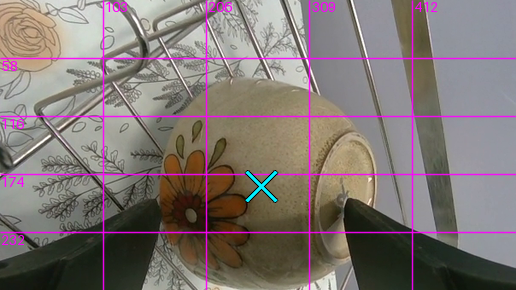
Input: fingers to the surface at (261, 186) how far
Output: About 0.031m
